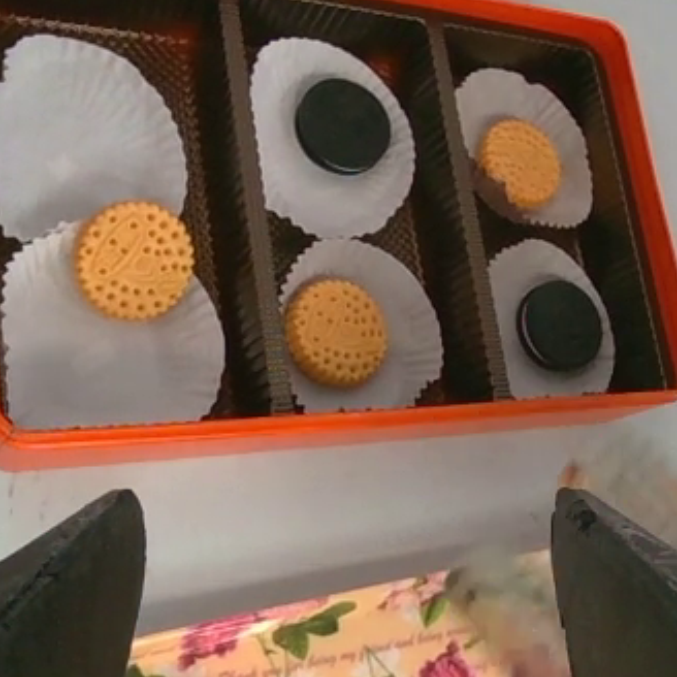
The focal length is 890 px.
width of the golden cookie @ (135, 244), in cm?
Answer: Approximately 4.6cm.
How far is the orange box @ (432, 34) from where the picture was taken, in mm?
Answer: Approximately 415mm.
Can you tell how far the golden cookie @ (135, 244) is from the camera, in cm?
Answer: Approximately 34.9cm.
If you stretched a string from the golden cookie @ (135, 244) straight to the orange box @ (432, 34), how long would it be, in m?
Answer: Approximately 0.178m.
